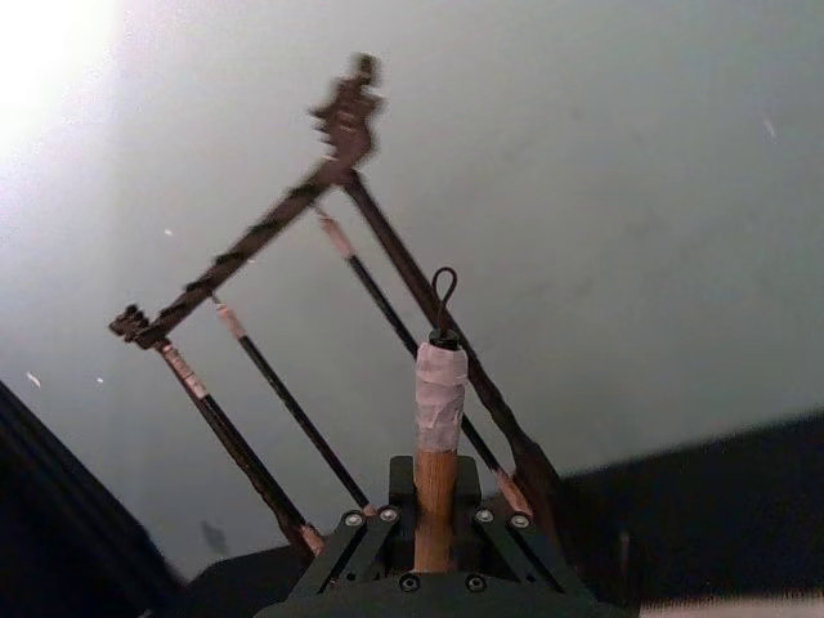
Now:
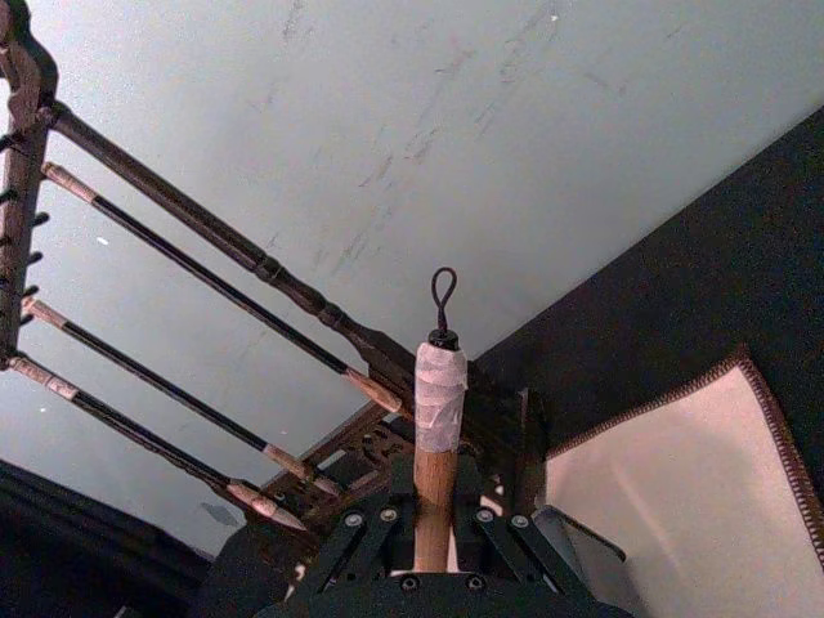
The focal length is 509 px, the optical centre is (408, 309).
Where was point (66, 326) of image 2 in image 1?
[243, 339]
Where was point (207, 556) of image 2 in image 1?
[179, 577]
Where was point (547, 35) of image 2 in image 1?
[737, 235]
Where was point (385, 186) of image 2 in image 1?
[536, 303]
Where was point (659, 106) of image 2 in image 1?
[817, 322]
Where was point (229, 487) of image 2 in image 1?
[303, 528]
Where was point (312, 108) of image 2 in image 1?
[501, 221]
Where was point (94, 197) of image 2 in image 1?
[352, 257]
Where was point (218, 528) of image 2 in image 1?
[204, 551]
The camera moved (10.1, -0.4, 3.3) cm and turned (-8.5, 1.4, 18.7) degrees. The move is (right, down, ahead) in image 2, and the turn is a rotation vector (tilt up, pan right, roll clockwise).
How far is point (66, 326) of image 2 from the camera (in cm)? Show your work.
In image 1: (243, 339)
Lens distortion: small
Corrected for the turn = (243, 339) rotated by (8.5, -1.4, -18.7) degrees = (237, 318)
Disparity in x = 237 − 66 = 171 px
Pixels from centre = 237 − 408 = -171 px
Depth = (focal length × move right − pixels from centre × move ahead) / disparity = (509 × 10.1 − (-171) × 3.3) / 171 = (5140.9 − (-564.3)) / 171 = 5705.2 / 171 = 33.4 cm
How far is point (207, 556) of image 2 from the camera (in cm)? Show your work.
In image 1: (179, 577)
Lens distortion: small
Corrected for the turn = (179, 577) rotated by (8.5, -1.4, -18.7) degrees = (262, 546)
Disparity in x = 262 − 207 = 55 px
Pixels from centre = 262 − 408 = -146 px
Depth = (focal length × move right − pixels from centre × move ahead) / disparity = (509 × 10.1 − (-146) × 3.3) / 55 = (5140.9 − (-481.8)) / 55 = 5622.7 / 55 = 102.2 cm
